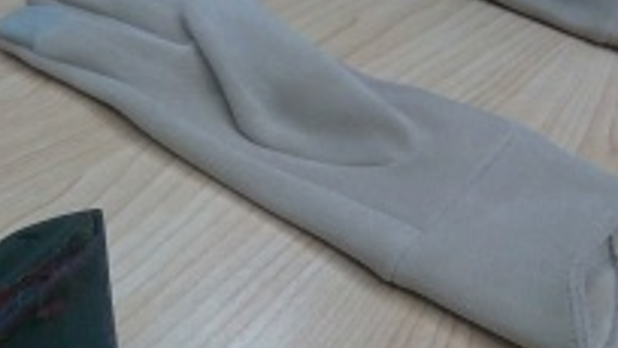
**Which is the more faraway one, the point at (289,234) or the point at (380,334)? Answer in JSON.**
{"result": "point at (289,234)"}

**The point at (483,46) is how far from the camera (centimeters)? Answer in JSON.**
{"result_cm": 30.2}

**In this picture, how far from the camera is the point at (86,68) (centimeters)? Answer in JSON.**
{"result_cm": 24.7}

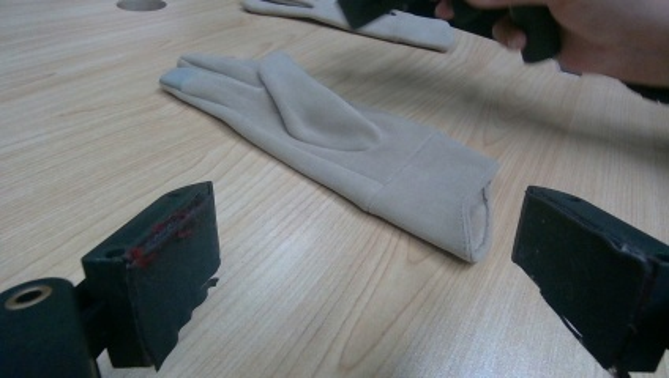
**Which is the more faraway one, the point at (429,315) or the point at (639,27)? Answer in JSON.**
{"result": "point at (639,27)"}

**The point at (41,265) is how far from the camera (centimeters)? Answer in JSON.**
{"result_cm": 14.0}

**In this picture, how far from the camera is the point at (209,27) (centimeters)? Answer in JSON.**
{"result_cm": 34.8}

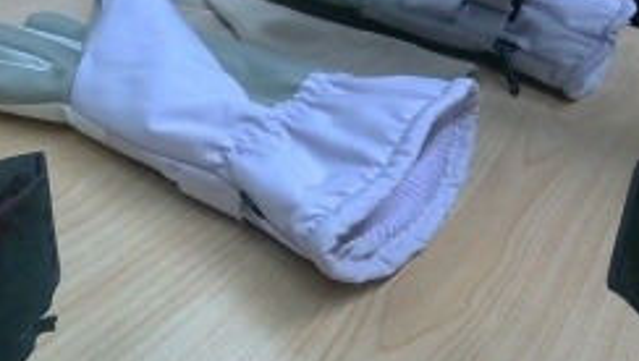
**Which is the more faraway one, the point at (603,11) or the point at (223,126)? Answer in JSON.**
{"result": "point at (603,11)"}

**The point at (98,14) is how far from the camera (centimeters)? Answer in JSON.**
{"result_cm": 23.4}

**In this picture, how far from the camera is the point at (506,289) (centimeters)? Answer in JSON.**
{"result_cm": 18.9}

